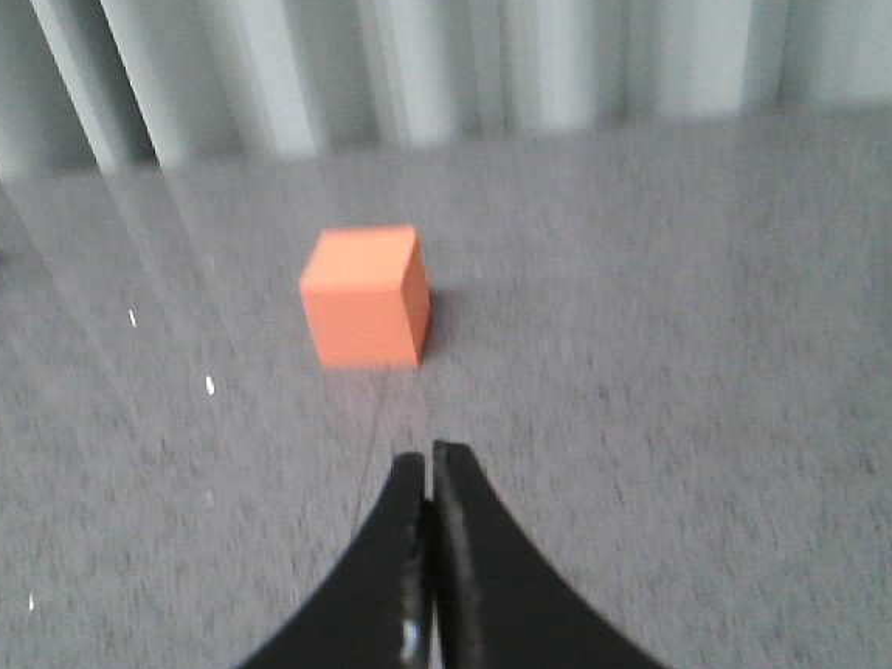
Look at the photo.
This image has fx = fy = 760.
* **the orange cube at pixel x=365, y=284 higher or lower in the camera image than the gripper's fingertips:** higher
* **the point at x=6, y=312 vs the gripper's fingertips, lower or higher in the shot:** higher
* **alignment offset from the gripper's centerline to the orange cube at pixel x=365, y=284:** 3.6cm left, 7.2cm down
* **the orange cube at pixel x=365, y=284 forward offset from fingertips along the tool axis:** 30.4cm
